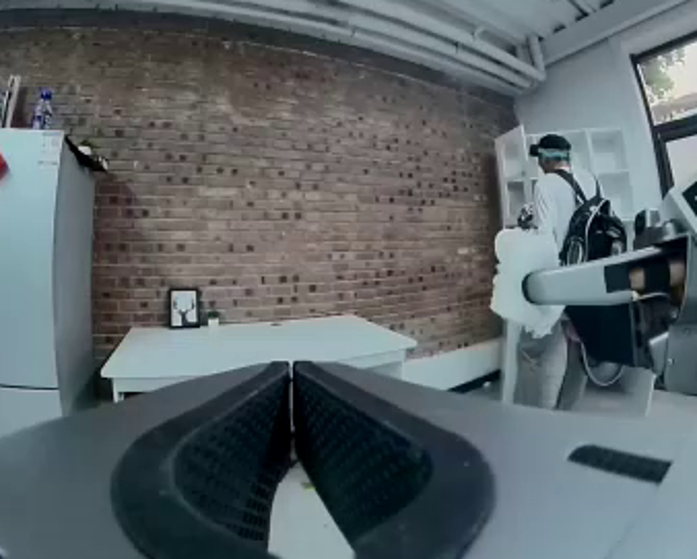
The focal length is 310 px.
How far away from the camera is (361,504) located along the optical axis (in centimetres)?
8.6

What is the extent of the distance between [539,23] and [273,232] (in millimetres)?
2858

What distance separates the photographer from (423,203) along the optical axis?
2.165 meters

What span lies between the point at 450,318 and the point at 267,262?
145.4 cm

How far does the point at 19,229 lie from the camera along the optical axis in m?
0.624

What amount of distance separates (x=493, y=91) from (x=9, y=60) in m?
3.725

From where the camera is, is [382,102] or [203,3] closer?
[203,3]

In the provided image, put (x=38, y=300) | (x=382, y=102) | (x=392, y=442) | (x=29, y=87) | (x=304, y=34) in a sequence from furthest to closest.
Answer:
(x=382, y=102) → (x=304, y=34) → (x=29, y=87) → (x=38, y=300) → (x=392, y=442)

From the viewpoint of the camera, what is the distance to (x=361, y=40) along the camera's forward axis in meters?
1.733

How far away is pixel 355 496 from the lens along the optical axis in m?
0.084

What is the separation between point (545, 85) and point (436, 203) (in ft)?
5.855

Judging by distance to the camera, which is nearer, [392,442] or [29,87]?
[392,442]

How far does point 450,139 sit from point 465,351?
5.415 feet

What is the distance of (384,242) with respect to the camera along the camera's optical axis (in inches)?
79.53

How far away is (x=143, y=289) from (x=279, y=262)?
72.7cm

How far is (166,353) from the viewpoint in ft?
3.578

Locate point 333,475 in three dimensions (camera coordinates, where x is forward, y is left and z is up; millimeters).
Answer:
(93, 3, -61)

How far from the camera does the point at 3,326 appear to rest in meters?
0.628

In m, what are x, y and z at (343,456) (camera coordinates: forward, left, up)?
(0.090, 0.000, -0.052)

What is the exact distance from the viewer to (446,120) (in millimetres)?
2248

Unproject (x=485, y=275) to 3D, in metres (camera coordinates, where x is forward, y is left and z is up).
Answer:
(2.556, -1.119, 0.010)

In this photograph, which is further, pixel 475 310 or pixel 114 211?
pixel 475 310

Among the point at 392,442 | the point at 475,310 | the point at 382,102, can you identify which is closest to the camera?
the point at 392,442
